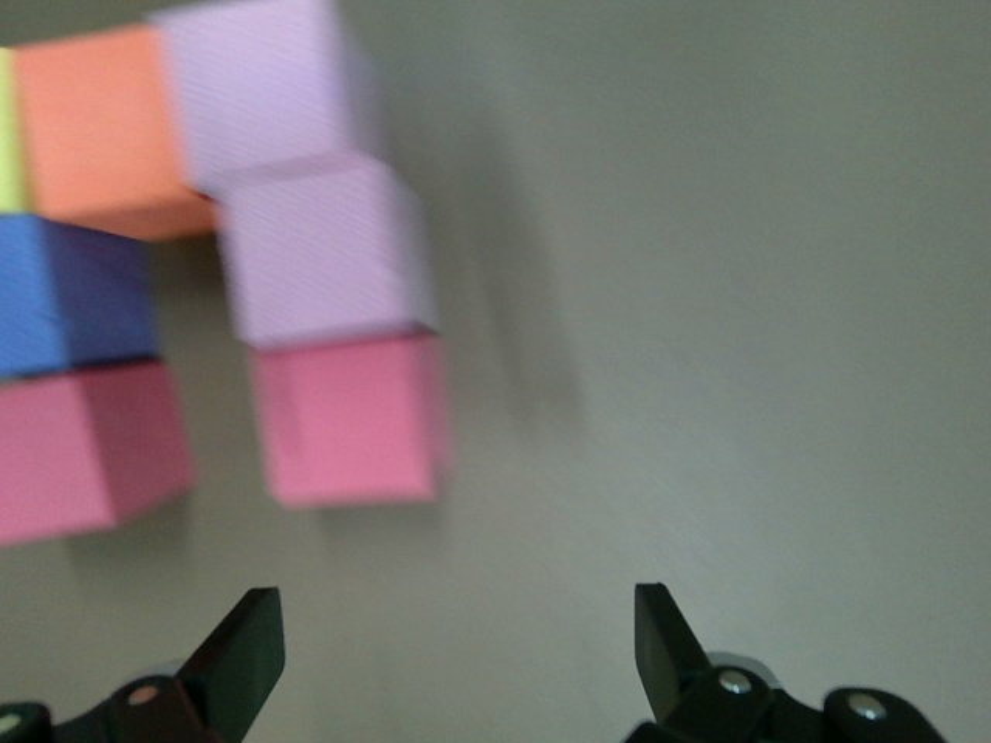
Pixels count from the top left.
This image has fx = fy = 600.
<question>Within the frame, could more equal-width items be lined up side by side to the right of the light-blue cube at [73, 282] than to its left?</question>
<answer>yes</answer>
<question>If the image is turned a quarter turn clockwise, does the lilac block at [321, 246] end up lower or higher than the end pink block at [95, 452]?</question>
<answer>lower</answer>
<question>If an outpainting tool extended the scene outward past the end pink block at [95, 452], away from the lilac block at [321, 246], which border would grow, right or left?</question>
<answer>left</answer>
